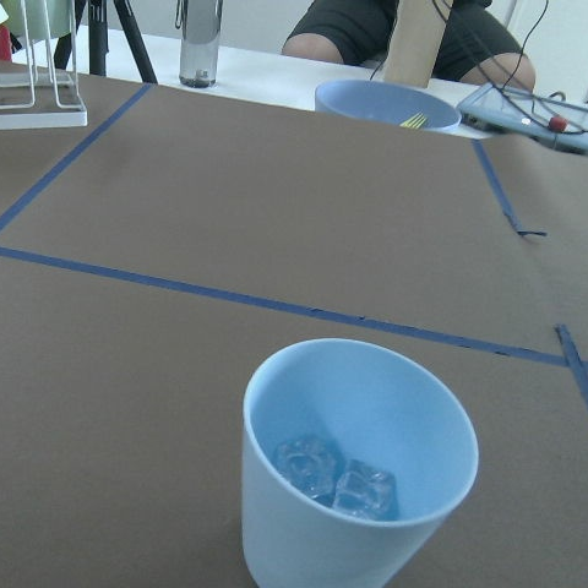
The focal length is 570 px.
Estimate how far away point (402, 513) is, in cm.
21.7
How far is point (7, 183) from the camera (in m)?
0.474
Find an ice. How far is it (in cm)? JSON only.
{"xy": [365, 493], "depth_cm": 22.4}
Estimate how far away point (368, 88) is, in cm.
84.1
